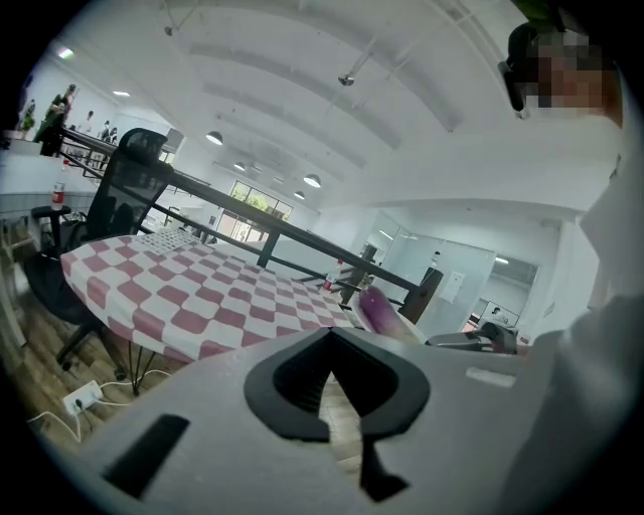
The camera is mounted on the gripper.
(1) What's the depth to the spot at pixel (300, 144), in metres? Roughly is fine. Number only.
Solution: 4.01
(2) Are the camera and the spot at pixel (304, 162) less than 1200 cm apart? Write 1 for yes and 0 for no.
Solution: 1
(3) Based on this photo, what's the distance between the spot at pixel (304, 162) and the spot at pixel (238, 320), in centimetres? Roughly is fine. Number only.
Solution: 558
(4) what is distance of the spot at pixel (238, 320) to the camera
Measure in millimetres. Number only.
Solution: 403
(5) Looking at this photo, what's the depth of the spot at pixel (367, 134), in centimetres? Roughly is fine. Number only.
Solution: 303
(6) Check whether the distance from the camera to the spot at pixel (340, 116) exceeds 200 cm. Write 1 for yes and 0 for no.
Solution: 1
